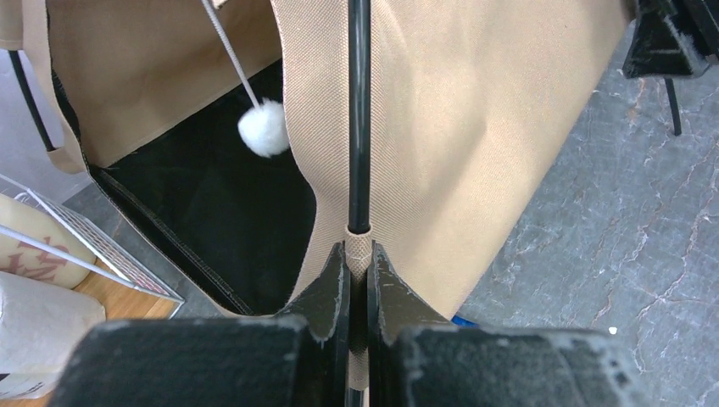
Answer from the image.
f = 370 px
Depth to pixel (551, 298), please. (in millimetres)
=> approximately 351 mm
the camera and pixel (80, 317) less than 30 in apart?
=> yes
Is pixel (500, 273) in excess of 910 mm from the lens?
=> no
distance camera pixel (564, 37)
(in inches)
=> approximately 9.1 in
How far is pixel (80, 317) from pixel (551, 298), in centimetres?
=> approximately 46.0 cm
